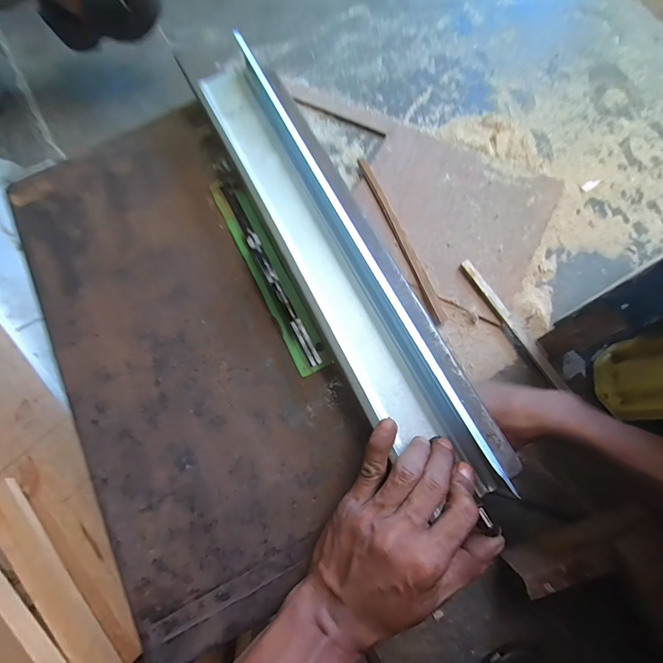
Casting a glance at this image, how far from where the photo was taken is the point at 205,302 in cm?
35.3

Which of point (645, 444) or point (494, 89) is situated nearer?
point (645, 444)

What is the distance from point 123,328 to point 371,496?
0.274 m

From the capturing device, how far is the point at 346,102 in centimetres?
69.6

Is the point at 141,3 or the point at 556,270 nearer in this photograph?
the point at 556,270

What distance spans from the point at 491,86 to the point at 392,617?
0.845 m

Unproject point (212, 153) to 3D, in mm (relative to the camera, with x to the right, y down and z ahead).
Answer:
(-130, -195, 394)

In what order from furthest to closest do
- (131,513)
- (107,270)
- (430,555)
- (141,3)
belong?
(141,3) > (107,270) > (131,513) > (430,555)

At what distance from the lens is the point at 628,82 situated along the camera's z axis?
2.208 ft

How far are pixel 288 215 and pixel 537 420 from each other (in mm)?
314

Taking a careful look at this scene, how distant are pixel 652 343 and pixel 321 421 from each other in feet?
1.577

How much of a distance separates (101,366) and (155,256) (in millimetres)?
119

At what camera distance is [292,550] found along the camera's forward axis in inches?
11.54

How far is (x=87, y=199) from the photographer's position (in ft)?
1.264

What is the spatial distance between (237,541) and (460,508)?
179 millimetres

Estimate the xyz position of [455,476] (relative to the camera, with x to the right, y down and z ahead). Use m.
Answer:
(0.094, 0.109, 0.271)

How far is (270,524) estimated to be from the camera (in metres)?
0.298

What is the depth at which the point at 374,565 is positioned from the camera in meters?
0.232

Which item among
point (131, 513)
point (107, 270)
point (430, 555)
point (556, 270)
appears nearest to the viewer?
point (430, 555)

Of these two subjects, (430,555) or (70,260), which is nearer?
(430,555)

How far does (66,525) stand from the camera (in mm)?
485

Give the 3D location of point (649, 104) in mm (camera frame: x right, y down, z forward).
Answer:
(583, -415, 659)

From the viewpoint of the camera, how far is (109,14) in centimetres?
66.7
